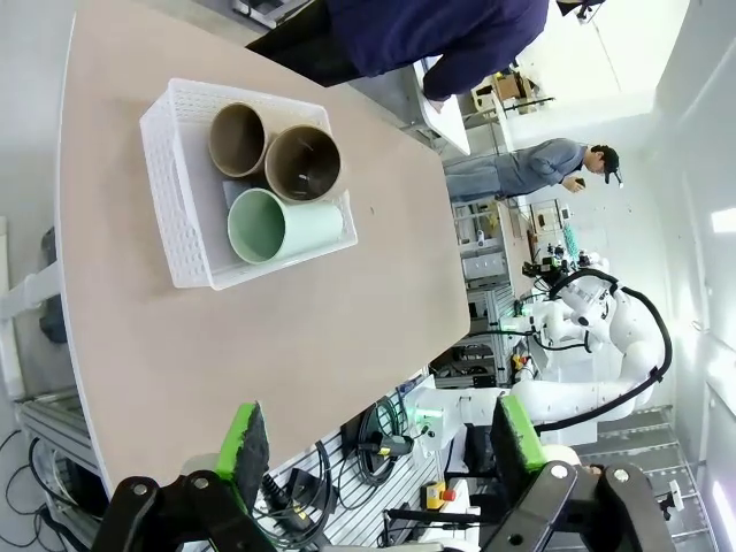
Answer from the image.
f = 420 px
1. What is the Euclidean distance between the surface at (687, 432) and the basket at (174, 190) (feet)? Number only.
18.2
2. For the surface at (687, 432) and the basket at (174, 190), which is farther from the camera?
surface at (687, 432)
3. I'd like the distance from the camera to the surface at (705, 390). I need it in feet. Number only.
10.9
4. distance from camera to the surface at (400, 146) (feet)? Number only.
4.6
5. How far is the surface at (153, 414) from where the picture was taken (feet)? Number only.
1.3
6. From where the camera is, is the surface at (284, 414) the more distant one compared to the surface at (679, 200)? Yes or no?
no
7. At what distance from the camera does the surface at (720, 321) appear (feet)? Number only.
9.8
